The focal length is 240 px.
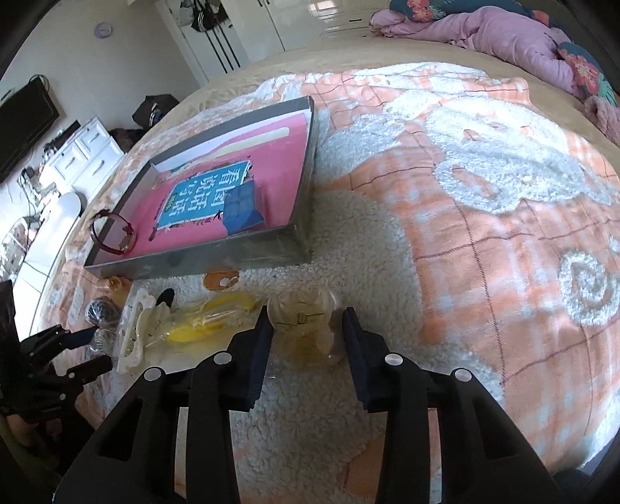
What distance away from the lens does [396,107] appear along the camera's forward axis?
24.5 cm

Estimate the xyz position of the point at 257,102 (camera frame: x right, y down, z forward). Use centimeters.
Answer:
(-10.5, -31.9, 41.4)

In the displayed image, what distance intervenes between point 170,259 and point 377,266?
154 millimetres

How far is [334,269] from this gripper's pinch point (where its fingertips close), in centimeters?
3.6

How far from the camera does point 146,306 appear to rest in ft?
0.492

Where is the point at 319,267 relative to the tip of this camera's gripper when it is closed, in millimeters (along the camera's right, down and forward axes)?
(6, -29, 24)

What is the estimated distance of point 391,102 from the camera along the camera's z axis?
251mm

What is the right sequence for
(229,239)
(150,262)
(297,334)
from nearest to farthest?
(297,334)
(229,239)
(150,262)

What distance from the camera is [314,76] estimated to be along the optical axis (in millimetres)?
345

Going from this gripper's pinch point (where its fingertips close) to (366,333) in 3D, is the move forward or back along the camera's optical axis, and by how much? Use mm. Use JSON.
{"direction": "back", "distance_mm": 36}

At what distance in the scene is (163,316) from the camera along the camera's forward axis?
0.154 meters

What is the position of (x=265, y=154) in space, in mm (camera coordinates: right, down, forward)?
(-49, -118, 259)

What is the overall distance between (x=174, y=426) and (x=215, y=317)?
8.0cm

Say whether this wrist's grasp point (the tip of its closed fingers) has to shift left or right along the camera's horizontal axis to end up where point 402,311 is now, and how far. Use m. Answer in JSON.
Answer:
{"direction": "right", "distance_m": 0.048}

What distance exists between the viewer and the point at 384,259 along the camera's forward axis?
0.134 metres

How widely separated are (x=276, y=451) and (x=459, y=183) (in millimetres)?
213

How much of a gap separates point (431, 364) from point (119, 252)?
1.117 feet

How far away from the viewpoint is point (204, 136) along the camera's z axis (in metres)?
0.306

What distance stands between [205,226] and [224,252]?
80 millimetres

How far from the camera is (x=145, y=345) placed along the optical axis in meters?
0.129

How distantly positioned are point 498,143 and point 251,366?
0.290 metres

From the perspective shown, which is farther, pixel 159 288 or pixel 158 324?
pixel 159 288

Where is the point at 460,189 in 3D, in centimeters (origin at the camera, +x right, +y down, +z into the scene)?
(11.4, -4.9, 14.6)

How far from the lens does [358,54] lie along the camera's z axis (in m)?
0.574

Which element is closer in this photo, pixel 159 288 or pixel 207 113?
pixel 159 288

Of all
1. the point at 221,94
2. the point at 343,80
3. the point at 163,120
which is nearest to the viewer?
the point at 343,80

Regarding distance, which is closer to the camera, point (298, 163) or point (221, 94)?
point (298, 163)
